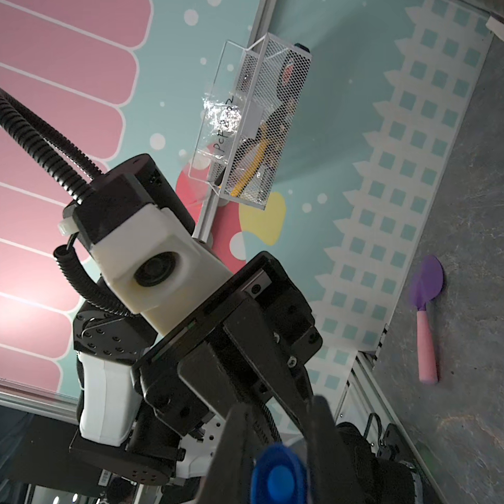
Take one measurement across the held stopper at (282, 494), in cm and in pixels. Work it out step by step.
Physical size ≈ 1.1 cm
Edge pixels: (250, 494), (305, 494)
Apparent size = 305 - 250 = 55 px
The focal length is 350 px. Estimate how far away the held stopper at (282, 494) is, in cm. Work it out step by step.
Distance = focal length × physical size / apparent size = 350 × 1.1 / 55 = 7.0 cm
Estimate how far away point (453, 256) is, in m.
0.57
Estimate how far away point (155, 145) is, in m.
0.70
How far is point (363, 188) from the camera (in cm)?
74.5
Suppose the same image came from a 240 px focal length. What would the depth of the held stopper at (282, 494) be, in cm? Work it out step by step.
Distance = focal length × physical size / apparent size = 240 × 1.1 / 55 = 4.8 cm
